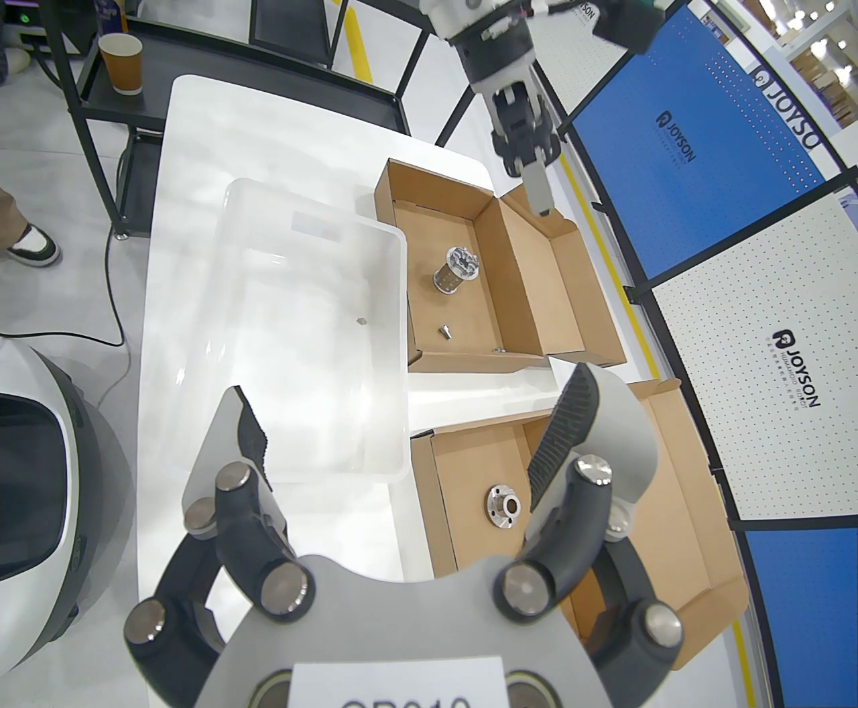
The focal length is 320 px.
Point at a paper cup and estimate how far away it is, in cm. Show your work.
Position in the image: (120, 50)
Opposite edges: (105, 64), (141, 64)
Span in the image = 141 - 105 = 36 px
Real span ≈ 6.6 cm
Depth = focal length · real span / span in the image = 320 · 6.6 / 36 = 58.7 cm
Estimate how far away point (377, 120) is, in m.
0.896
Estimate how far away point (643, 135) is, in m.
2.070
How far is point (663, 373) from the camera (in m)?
2.034
